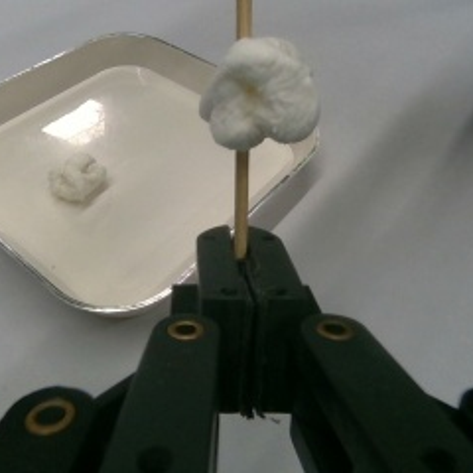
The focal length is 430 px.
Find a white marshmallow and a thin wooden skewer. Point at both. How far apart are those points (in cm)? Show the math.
White marshmallow: at (259, 103), depth ~ 8.9 cm
Thin wooden skewer: at (241, 239), depth ~ 9.7 cm
Offset across the image ~ 2.8 cm
Depth offset = 9.7 - 8.9 = 0.8 cm
Distance = sqrt(offset across the image**2 + depth offset**2) = sqrt(2.8**2 + 0.8**2) = 2.9 cm
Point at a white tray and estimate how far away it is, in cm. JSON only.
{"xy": [103, 103], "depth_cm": 24.1}
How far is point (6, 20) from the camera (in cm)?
30.2
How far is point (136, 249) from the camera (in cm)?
17.9
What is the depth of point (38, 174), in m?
0.20
